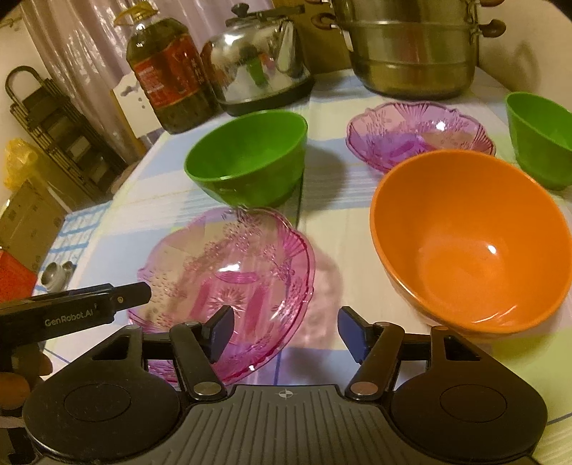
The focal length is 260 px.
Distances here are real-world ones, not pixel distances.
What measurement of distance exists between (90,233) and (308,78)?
3.674 ft

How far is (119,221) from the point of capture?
0.402 m

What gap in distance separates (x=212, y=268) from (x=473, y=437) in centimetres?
26.6

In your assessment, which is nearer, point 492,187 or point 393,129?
point 492,187

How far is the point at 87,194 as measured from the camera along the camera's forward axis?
1666 mm

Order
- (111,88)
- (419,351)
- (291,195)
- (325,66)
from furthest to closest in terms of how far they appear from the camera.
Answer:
(111,88)
(325,66)
(291,195)
(419,351)

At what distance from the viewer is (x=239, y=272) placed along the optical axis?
0.263 metres

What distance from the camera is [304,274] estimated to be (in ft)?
0.657

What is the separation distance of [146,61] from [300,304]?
0.576 m

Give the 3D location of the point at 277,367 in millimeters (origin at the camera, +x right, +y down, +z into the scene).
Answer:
(-6, 94, 195)

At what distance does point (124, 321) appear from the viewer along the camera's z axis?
0.866ft

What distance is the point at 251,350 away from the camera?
0.199 metres

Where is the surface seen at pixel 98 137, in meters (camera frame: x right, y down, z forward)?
(-1.594, -0.935, 1.732)

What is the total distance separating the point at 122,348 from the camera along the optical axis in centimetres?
7.2

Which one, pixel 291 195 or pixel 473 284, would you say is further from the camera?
pixel 291 195

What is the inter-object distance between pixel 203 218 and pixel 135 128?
150.6cm

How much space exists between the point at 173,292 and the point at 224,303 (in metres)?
0.064

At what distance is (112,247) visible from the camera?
14.25 inches

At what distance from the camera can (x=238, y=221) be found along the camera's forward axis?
0.889 feet

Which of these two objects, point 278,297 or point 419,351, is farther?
point 278,297

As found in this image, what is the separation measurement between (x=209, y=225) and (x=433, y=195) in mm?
221

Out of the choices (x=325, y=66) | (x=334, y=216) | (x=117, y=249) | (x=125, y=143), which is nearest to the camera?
(x=334, y=216)

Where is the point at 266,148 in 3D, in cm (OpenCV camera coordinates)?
(-2.5, -13.4, 34.5)
